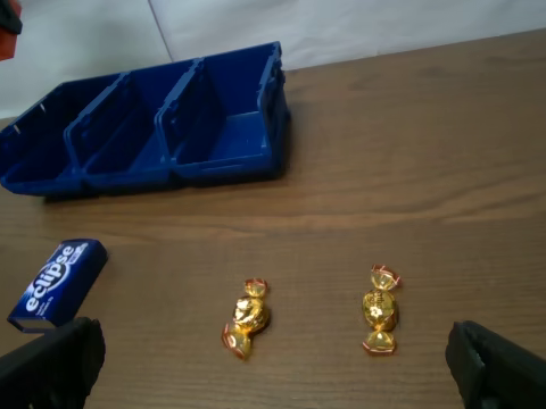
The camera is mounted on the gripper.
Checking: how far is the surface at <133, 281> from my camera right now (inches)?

Seen from the camera, the surface at <133, 281> lies at a depth of 12.0 inches.

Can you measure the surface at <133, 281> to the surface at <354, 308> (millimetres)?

A straight line from the surface at <133, 281> to the surface at <354, 308> would be 179 millimetres long.

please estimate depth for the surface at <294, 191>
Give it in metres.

Seen from the camera, the surface at <294, 191> lies at a depth of 0.347 metres.

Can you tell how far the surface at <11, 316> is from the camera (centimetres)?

Measured from the camera, the surface at <11, 316> is 27.5 centimetres away.

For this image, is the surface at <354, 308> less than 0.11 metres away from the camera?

no

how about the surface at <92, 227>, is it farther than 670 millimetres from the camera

no

